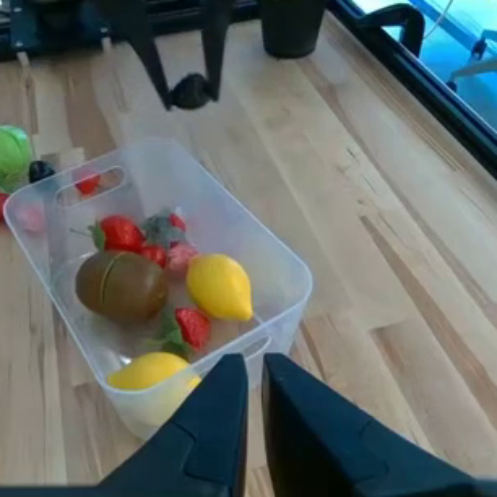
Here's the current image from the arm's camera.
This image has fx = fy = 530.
> the yellow lemon at column 218, row 278, width
Give it in centimeters. A rough figure will do.
4 cm.
> The brown oval toy — how wide is it in reality? Give it in centimeters. A rough figure will do.
6 cm.
> Estimate how far from the lens the yellow lemon at column 218, row 278 is. Give it in centimeters. A rough figure will do.
33 cm.
